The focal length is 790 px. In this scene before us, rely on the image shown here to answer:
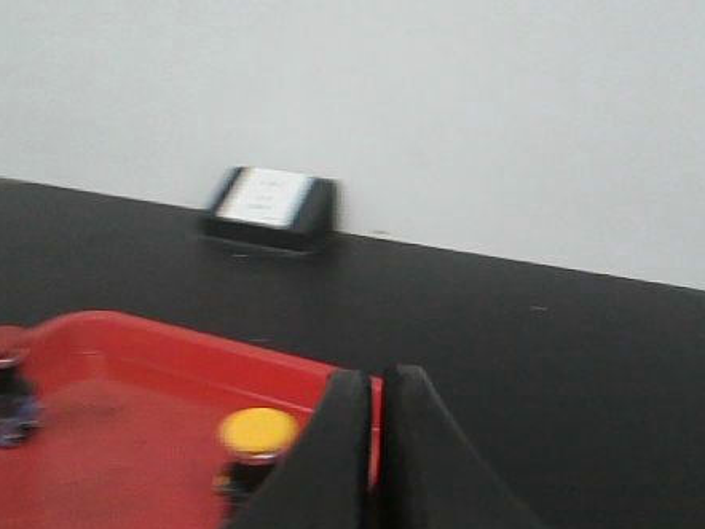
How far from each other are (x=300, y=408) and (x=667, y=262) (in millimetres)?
479

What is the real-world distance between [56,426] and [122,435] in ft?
0.163

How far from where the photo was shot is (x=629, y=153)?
84.0 cm

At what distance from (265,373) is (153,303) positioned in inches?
8.67

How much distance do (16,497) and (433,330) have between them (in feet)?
1.256

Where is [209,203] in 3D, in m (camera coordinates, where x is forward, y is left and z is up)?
(0.982, 0.177, 0.077)

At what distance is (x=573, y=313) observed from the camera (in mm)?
795

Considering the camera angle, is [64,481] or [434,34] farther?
[434,34]

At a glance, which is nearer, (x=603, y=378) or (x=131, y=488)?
(x=131, y=488)

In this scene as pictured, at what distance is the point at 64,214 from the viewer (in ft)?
3.407

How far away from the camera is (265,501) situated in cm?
8.2

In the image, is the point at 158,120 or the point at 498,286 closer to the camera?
the point at 498,286

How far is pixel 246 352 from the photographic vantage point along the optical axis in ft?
2.060

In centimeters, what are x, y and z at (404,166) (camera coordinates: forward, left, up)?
(94.3, -6.2, 11.8)

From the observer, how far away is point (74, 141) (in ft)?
3.679

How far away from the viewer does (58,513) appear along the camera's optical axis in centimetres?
49.2

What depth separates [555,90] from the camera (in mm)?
846

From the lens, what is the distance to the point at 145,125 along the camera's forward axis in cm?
106.6

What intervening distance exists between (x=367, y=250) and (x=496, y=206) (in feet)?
0.533

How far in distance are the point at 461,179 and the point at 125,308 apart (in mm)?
404

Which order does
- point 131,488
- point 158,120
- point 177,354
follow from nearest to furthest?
point 131,488 → point 177,354 → point 158,120

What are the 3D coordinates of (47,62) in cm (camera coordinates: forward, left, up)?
(109.5, 42.1, 28.0)

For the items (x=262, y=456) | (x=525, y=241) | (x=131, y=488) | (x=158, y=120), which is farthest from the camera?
(x=158, y=120)
